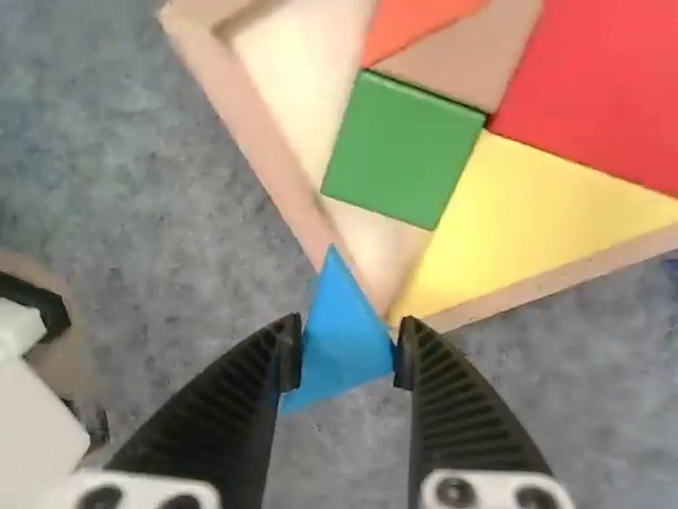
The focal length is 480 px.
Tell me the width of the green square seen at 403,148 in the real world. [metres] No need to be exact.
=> 0.03
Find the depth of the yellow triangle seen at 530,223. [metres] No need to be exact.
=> 0.14
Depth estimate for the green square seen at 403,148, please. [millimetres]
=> 128
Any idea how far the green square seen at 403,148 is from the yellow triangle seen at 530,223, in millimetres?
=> 44
